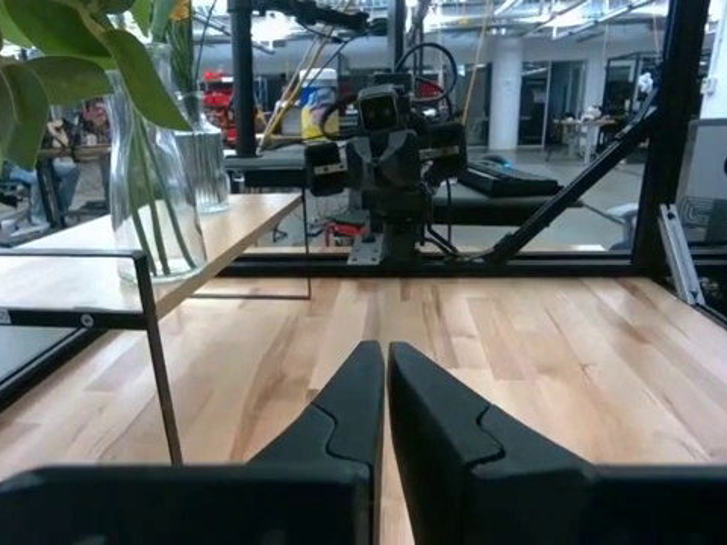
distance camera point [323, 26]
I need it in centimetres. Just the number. 125.2
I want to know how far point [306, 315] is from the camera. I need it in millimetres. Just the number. 601
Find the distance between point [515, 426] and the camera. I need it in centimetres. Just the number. 6.8
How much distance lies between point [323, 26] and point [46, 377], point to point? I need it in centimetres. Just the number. 109.6
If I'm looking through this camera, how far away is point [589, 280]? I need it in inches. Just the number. 26.9
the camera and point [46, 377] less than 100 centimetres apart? Yes
